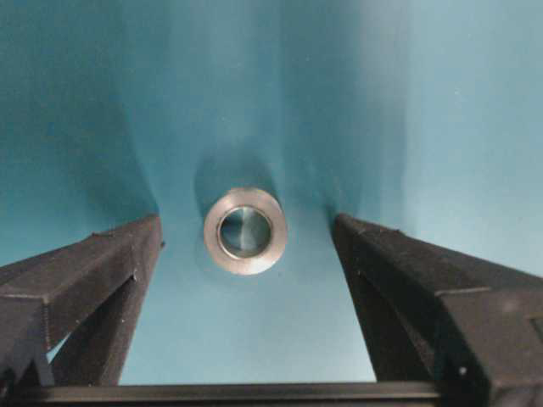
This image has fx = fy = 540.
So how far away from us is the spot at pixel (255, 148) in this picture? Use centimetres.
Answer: around 15.7 centimetres
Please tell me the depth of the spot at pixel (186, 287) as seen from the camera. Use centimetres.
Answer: around 16.4 centimetres
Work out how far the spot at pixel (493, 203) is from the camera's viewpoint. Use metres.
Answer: around 0.161 metres
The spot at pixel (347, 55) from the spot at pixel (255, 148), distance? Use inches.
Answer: around 1.5 inches
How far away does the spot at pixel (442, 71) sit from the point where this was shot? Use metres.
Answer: around 0.155 metres
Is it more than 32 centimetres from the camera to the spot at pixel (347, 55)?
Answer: no
